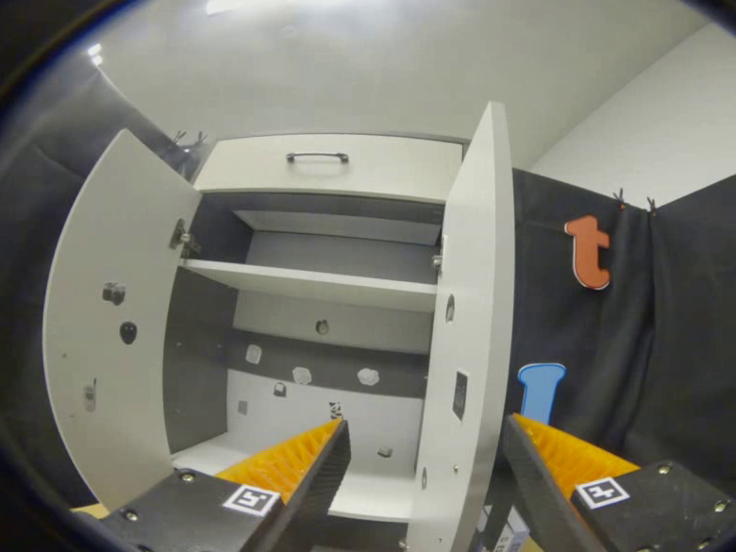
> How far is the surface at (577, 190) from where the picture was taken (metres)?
0.855
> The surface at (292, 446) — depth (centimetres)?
11.2
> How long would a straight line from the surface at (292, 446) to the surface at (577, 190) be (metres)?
1.158
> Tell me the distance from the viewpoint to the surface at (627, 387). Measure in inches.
24.0
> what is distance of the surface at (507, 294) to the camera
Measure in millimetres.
184
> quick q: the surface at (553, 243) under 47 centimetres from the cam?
No
